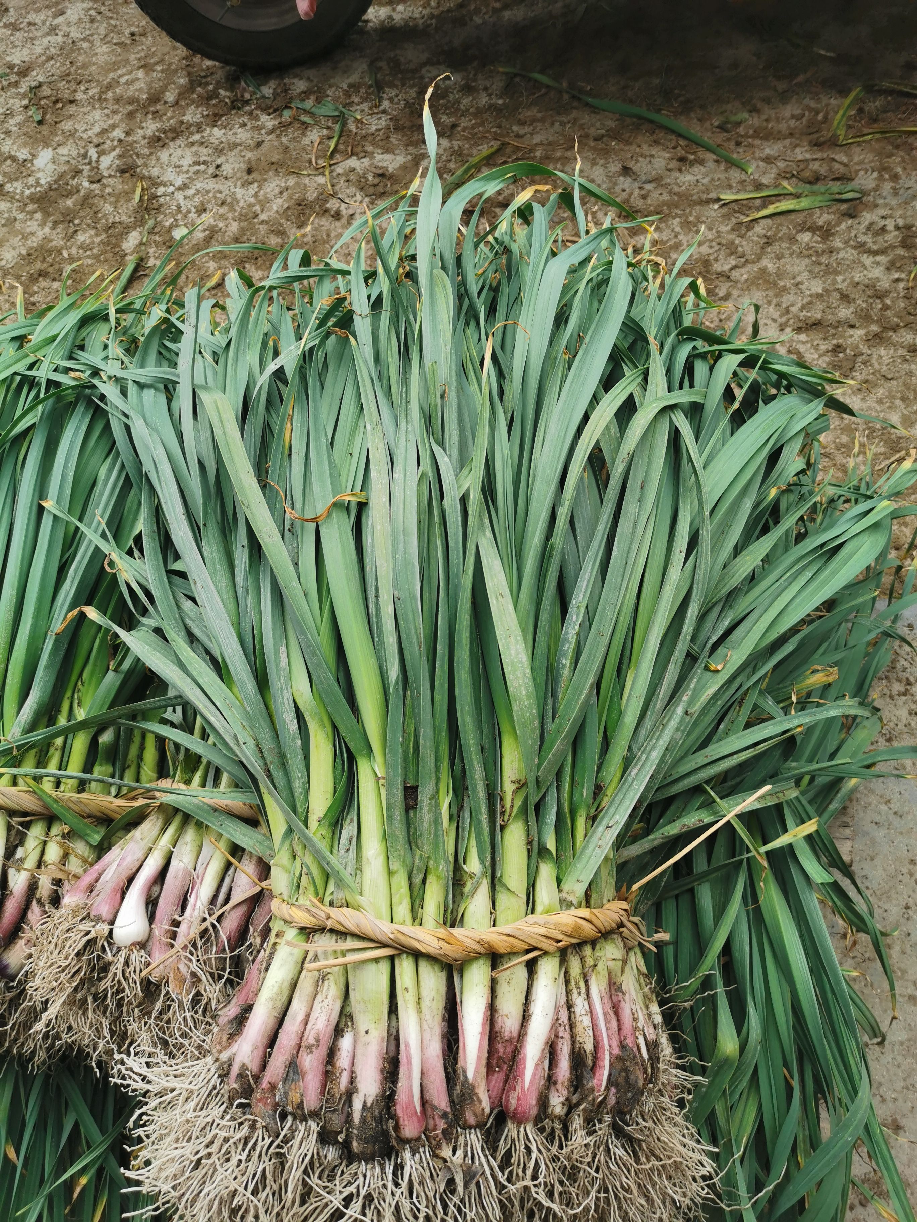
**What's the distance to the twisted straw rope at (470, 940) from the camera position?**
~55.1 cm

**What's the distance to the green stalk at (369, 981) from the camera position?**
~55.5 cm

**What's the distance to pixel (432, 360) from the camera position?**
~62.9 cm

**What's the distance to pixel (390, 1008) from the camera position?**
~56.4 cm

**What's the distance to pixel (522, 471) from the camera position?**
~62.6 cm

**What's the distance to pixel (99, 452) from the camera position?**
~72.4 cm

